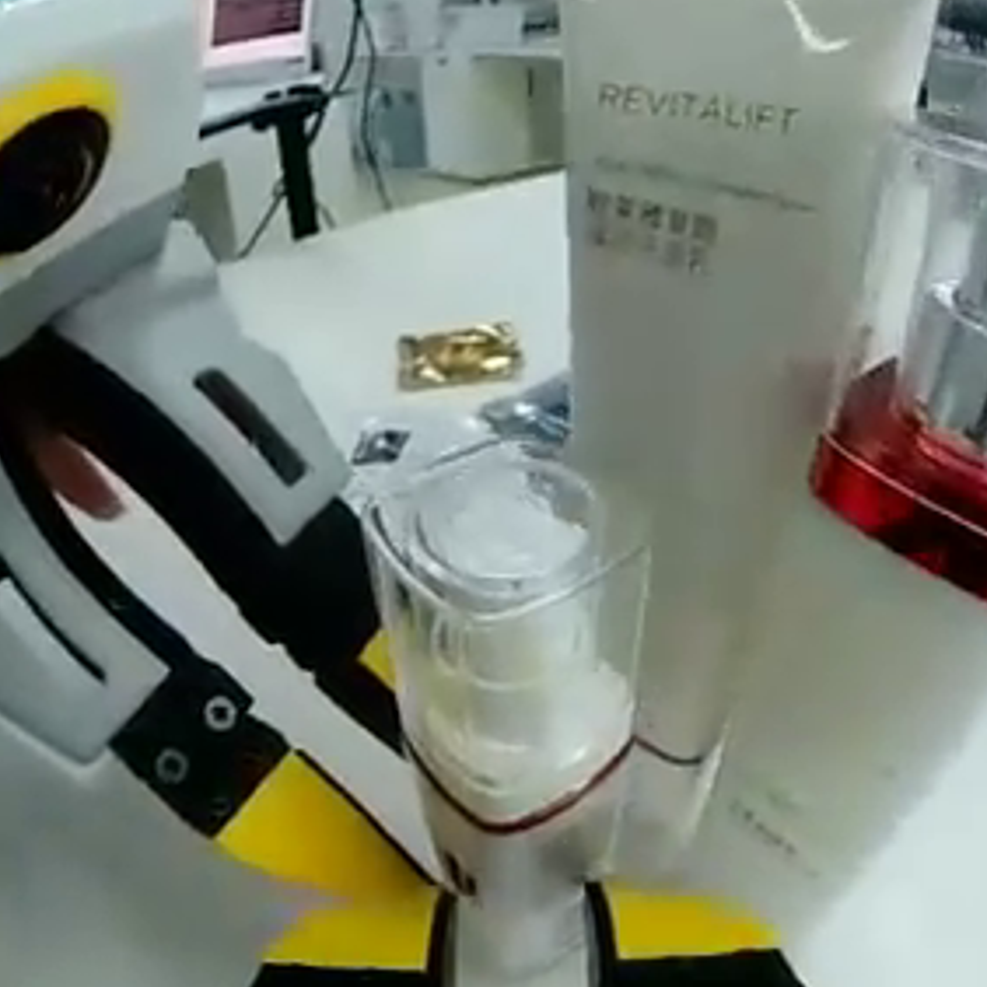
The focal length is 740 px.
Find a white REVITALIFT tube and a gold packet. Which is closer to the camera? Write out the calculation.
White REVITALIFT tube: pixel (729, 316), depth ~ 9.8 cm
Gold packet: pixel (460, 355), depth ~ 38.1 cm
Comparison: 9.8 < 38.1
Closer to the camera: white REVITALIFT tube
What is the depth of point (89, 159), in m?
0.070
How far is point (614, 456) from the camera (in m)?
0.128
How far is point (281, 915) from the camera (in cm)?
16.4
